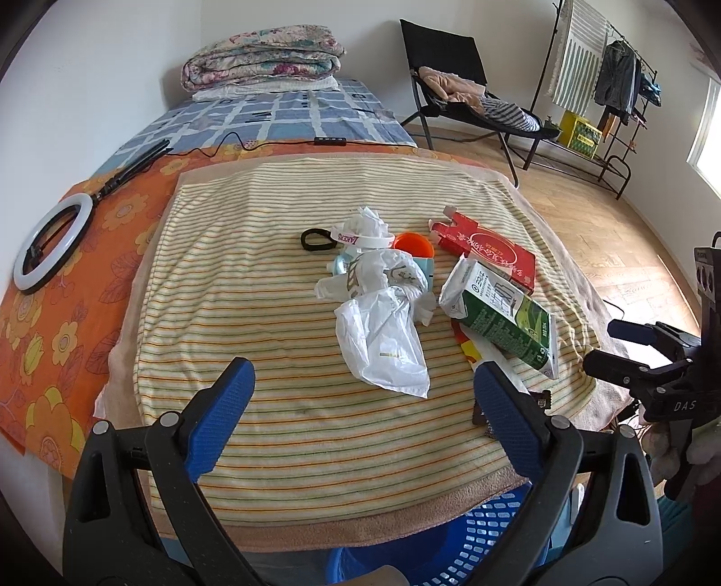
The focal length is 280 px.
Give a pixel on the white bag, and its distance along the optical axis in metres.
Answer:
[383,347], 0.212 metres

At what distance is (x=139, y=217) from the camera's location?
343 mm

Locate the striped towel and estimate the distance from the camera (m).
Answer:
(270, 432), 0.187 m

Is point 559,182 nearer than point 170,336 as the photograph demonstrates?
No

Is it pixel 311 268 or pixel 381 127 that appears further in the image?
pixel 381 127

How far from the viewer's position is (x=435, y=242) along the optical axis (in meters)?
0.34

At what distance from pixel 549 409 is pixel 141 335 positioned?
423 mm

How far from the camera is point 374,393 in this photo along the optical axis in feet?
0.72

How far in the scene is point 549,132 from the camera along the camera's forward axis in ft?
3.01

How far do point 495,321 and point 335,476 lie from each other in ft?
0.61

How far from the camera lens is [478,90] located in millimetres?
1093

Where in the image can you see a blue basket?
[487, 536]

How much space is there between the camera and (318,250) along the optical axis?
1.013ft

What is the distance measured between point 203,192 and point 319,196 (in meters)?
0.19

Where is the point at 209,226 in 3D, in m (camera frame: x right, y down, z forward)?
(-0.196, -0.075, 0.316)

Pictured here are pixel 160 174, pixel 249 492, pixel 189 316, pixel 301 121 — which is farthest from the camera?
pixel 301 121

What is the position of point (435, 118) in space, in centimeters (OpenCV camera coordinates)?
(50.8, -113.7, 161.5)

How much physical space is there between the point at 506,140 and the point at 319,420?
2172 millimetres

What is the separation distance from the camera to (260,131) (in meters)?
0.63

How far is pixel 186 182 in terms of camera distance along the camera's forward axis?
38.1 cm

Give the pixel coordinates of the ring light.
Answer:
(52, 243)
